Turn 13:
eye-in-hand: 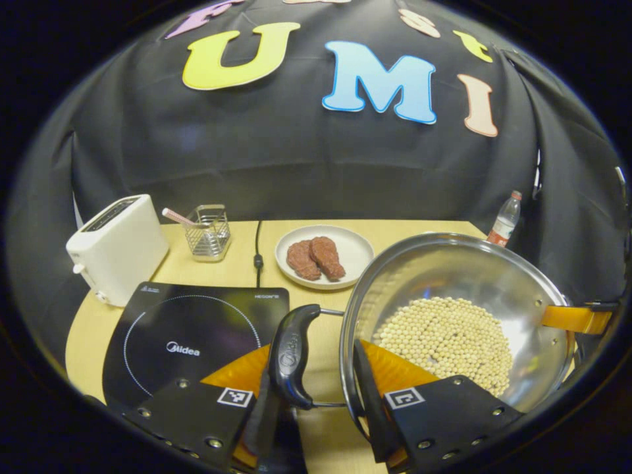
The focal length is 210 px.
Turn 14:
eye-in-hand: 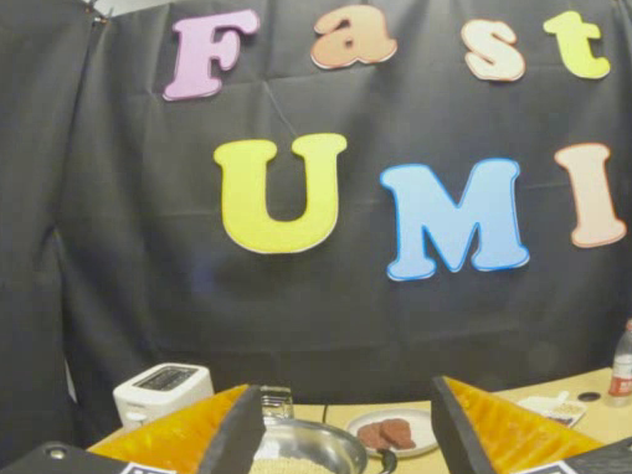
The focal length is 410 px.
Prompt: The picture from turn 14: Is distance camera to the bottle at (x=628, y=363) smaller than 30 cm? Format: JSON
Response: {"value": false}

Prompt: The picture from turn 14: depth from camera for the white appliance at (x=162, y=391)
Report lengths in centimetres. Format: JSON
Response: {"value_cm": 66.7}

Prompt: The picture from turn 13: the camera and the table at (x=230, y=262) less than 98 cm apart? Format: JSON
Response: {"value": true}

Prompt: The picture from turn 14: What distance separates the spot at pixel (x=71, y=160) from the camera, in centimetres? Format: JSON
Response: {"value_cm": 104.8}

